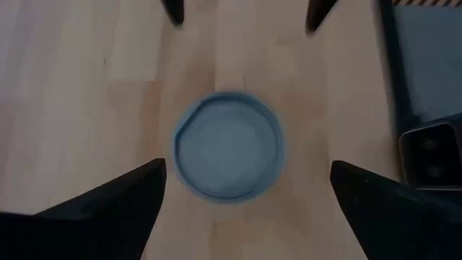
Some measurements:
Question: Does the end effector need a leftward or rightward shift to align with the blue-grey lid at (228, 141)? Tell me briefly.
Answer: To grasp the blue-grey lid at (228, 141), the jaws have to slide left.

